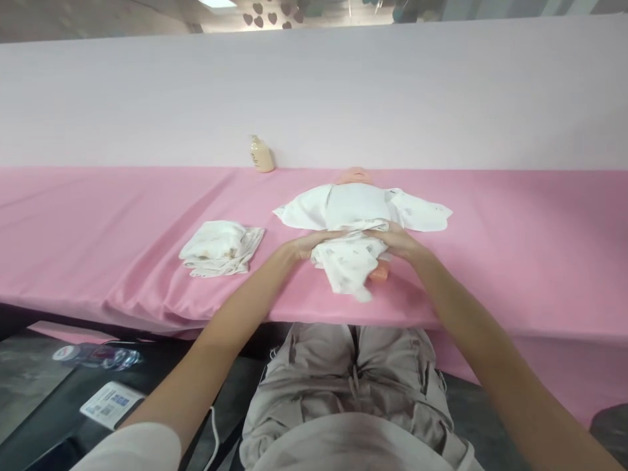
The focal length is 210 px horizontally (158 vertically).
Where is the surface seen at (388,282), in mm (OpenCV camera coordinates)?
(140, 114, 367)

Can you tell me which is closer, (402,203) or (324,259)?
(324,259)

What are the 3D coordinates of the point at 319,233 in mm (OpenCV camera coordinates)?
(11, -5, 364)

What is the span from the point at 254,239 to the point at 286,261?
15.8cm

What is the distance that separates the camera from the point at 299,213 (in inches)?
22.04

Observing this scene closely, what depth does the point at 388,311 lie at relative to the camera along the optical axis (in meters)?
0.33

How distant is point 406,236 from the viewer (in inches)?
13.91

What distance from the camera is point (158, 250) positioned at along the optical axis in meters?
0.51

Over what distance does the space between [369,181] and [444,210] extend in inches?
9.17

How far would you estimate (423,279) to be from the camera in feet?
1.06

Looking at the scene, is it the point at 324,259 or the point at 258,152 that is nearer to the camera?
the point at 324,259

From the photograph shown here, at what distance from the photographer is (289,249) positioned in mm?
377

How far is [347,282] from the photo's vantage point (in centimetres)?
31.3

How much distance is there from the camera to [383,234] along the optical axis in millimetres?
370

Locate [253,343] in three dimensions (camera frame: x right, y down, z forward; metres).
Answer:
(-0.268, 0.641, 0.959)

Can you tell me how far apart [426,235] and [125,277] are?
0.66m

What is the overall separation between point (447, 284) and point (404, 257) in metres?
0.09

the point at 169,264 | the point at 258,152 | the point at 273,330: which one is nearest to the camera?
the point at 169,264

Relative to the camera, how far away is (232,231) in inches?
18.41

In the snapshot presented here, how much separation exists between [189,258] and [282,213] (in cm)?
25.4

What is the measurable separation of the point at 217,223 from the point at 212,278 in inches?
6.71

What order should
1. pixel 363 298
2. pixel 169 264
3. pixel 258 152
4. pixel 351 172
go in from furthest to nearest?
1. pixel 258 152
2. pixel 351 172
3. pixel 169 264
4. pixel 363 298

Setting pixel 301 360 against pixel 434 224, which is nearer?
pixel 301 360
